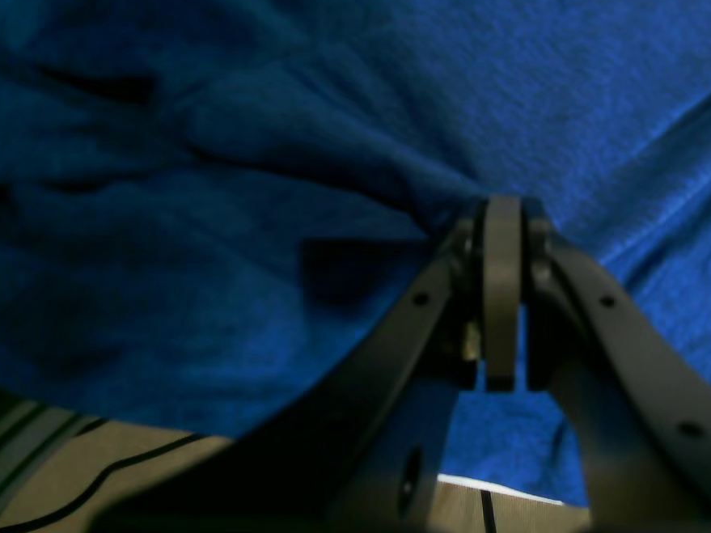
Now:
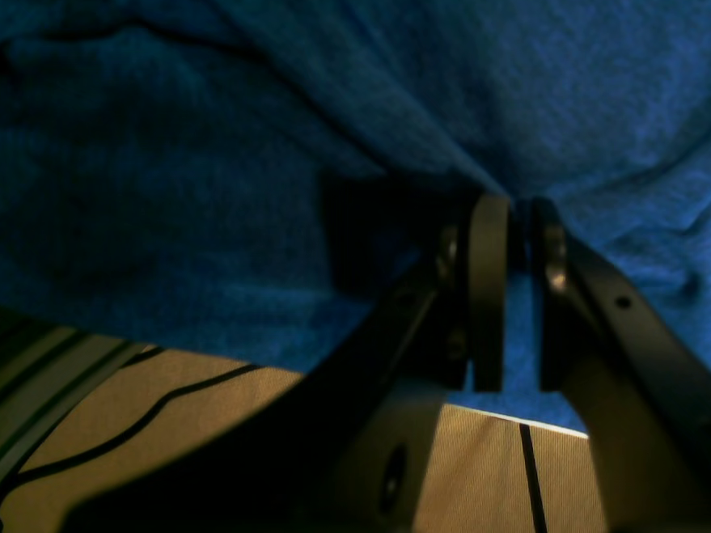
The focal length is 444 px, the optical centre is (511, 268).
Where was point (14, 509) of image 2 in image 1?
out of view
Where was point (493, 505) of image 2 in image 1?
out of view
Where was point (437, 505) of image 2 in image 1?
out of view
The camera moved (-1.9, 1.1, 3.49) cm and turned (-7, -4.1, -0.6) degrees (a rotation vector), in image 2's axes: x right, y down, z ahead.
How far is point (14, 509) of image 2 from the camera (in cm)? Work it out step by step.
In image 1: out of view, so can't triangulate
Estimated depth ≈ 102.7 cm
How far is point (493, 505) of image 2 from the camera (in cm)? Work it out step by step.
In image 1: out of view, so can't triangulate
Estimated depth ≈ 118.7 cm
